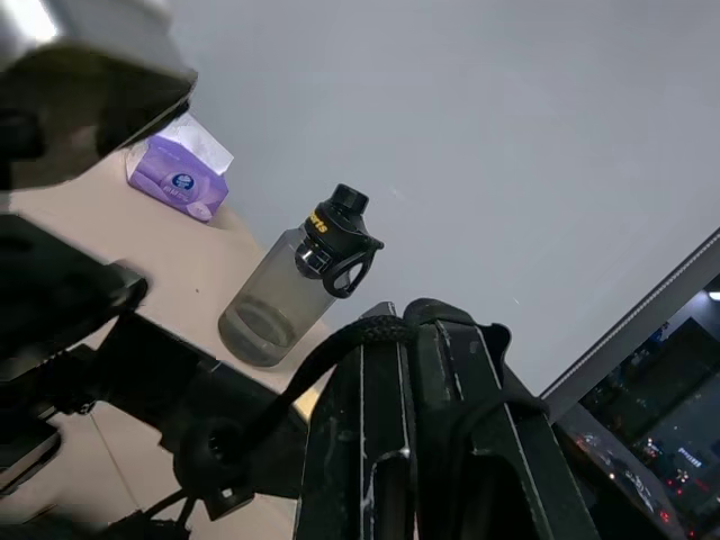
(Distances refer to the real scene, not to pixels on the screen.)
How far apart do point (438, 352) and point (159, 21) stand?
0.08m

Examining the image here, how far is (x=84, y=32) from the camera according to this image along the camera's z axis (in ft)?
0.21

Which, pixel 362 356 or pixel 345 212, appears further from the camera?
pixel 345 212

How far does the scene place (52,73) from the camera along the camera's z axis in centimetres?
6.4

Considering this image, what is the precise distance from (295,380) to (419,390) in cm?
4.8

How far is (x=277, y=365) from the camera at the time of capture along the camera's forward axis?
43.5 centimetres

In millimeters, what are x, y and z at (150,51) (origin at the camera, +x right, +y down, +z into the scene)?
(-37, -39, 80)

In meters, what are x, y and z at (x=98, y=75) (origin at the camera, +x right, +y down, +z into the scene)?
(-0.040, -0.030, 0.069)

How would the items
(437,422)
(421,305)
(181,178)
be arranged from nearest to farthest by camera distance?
1. (437,422)
2. (421,305)
3. (181,178)

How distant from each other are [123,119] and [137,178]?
0.52m

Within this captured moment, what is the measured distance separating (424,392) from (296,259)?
1.155 ft

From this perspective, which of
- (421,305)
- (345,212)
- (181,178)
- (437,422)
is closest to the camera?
(437,422)

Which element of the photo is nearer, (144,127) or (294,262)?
(144,127)

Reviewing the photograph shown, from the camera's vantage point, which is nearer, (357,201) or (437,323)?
(437,323)

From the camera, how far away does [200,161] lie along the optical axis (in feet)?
1.97

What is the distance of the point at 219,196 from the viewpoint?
59.3 centimetres

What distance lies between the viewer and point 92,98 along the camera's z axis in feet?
0.24

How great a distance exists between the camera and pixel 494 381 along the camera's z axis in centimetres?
6.6

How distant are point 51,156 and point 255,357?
1.190 feet

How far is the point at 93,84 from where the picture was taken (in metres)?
0.07

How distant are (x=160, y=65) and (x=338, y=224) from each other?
32.1 cm

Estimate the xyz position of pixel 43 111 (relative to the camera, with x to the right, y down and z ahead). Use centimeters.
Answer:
(-4.8, -2.4, 6.8)

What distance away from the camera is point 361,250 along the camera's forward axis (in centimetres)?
40.8
